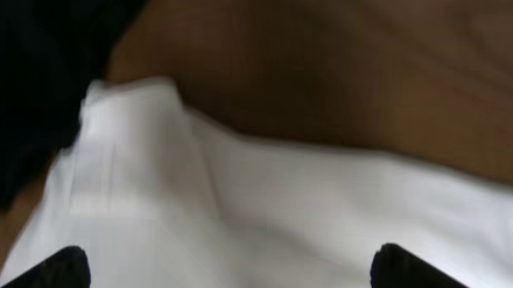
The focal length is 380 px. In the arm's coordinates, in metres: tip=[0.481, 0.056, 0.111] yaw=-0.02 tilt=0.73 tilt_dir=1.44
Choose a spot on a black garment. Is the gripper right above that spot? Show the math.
Black garment: pixel (0, 1)
Going straight down, the gripper lands at: (207, 247)
Error right in the picture ≈ -0.114 m
Error up in the picture ≈ 0.124 m
Picture right, in the arm's axes = (cos(yaw), sin(yaw)) = (cos(-0.02), sin(-0.02)) = (1.000, -0.020)
Picture up, in the arm's axes = (-sin(yaw), cos(yaw)) = (0.020, 1.000)
Move = error right · picture right + error up · picture up = -0.114 · (1.000, -0.020) + 0.124 · (0.020, 1.000) = (-0.112, 0.126) m
Target = tip + move = (0.481, 0.056) + (-0.112, 0.126) = (0.369, 0.182) m
Length of the move = √((-0.112)² + 0.126²) = 0.169 m
Lined up (within 0.02 m)? 0.169 ≥ 0.02, so no
